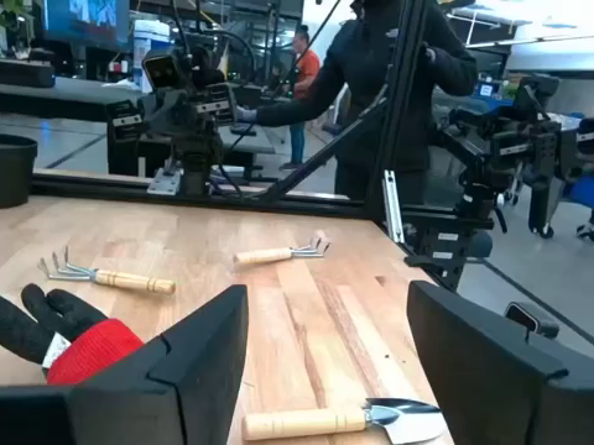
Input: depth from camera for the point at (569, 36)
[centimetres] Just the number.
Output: 419.9
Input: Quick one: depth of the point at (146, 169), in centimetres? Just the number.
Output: 111.6
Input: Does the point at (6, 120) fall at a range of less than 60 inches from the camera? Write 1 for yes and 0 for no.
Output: 1
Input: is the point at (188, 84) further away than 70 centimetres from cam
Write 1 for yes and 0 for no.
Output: 0
